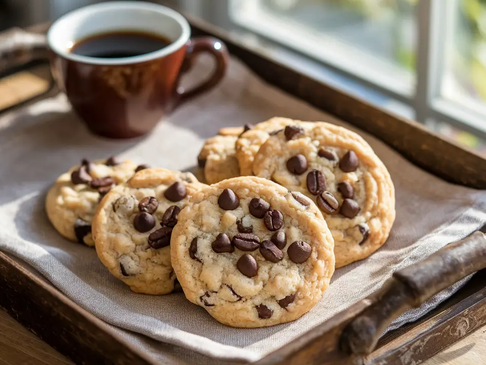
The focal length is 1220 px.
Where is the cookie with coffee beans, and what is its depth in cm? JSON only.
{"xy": [252, 252], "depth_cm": 60.4}
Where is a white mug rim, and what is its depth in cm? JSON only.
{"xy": [112, 5], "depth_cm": 76.4}
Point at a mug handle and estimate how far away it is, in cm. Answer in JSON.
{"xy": [189, 62], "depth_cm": 74.3}
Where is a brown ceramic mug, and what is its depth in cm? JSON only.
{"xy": [128, 77], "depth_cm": 71.0}
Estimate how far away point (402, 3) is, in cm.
85.1
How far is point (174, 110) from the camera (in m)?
0.760
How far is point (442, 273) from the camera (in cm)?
57.2
